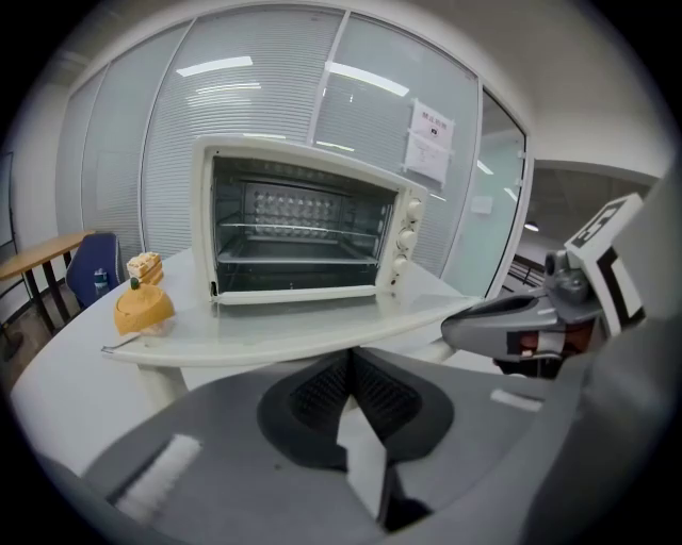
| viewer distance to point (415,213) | 29.2 centimeters. |
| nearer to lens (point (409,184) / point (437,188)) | Point (409,184). |
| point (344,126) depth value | 65.3 centimeters. |
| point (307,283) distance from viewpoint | 31.4 centimeters. |
